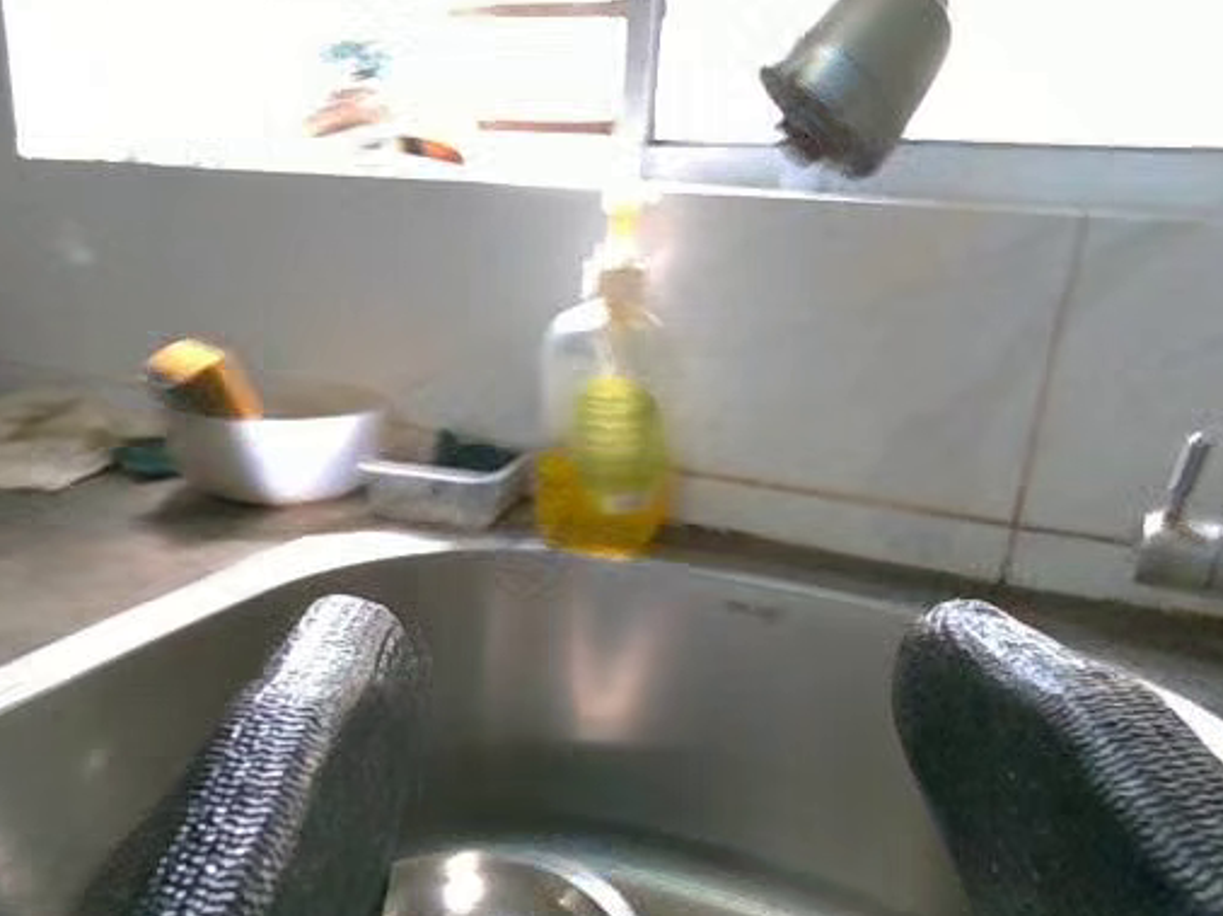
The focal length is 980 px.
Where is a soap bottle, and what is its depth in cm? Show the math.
Location: (603, 467)
Endpoints: (599, 554), (616, 202)
Span in the image = √((616 - 599)² + (554 - 202)²) = 352 px
Physical span ≈ 18.2 cm
Distance = focal length × physical span / span in the image = 980 × 18.2 / 352 = 50.7 cm
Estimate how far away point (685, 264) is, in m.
0.539
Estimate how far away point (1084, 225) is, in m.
0.466
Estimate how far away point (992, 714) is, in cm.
8.4
